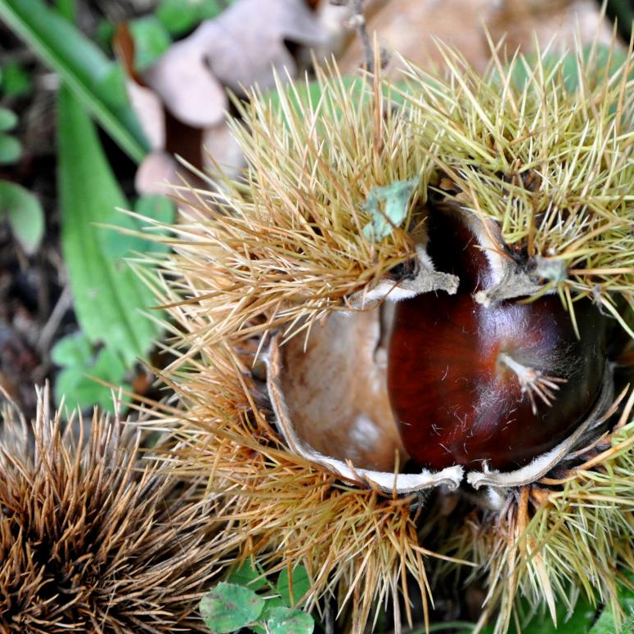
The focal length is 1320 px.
How much does the pale inner husk measure along its longest side, in mm? Digits only.
=> 45
What does the glossy brown chestnut @ (487, 365) measure across, in mm? Digits only.
=> 31
Guess how far the small round leaf @ (230, 608) is from the lens. Give it in mm. Digits only.
=> 159
